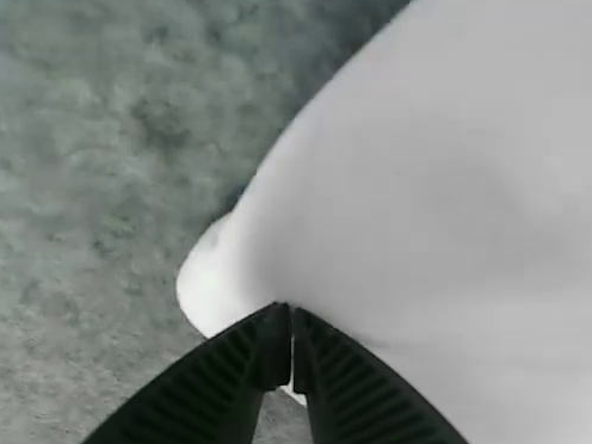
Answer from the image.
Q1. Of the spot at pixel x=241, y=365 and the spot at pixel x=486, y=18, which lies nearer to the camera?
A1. spot at pixel x=486, y=18

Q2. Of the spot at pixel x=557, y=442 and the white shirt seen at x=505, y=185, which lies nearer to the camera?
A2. white shirt seen at x=505, y=185

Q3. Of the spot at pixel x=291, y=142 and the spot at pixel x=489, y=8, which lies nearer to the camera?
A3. spot at pixel x=489, y=8

